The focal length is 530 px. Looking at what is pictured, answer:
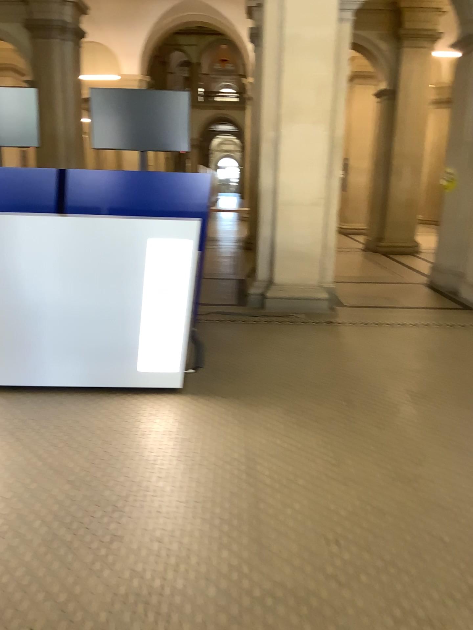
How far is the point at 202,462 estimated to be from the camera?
2.68 m

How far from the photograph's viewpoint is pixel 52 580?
188 cm

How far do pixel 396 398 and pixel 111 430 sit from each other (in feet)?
6.17

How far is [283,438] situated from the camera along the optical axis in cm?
296

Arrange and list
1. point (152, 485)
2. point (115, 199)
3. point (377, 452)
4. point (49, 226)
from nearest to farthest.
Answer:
point (152, 485) → point (377, 452) → point (49, 226) → point (115, 199)

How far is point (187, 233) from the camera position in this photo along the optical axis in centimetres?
328

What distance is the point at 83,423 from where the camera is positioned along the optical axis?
308 cm

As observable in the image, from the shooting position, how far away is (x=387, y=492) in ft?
8.09

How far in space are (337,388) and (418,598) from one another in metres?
1.89

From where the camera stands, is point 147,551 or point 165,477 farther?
point 165,477

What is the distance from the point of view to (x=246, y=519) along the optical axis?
224cm

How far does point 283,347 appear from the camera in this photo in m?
4.53

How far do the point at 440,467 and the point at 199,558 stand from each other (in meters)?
1.39

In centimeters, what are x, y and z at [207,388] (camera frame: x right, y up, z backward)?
(-21, -52, -363)

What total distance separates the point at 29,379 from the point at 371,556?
246 cm

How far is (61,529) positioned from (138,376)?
144cm

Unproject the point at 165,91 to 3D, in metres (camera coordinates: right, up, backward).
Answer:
(-0.68, 2.09, -4.93)

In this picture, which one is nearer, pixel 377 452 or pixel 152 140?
pixel 377 452

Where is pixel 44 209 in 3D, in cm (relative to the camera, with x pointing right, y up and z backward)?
(-172, 93, -467)

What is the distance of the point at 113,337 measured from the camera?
11.3ft

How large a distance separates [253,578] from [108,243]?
2.11m

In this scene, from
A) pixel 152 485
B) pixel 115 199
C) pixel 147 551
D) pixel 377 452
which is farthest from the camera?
pixel 115 199

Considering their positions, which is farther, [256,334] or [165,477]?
[256,334]
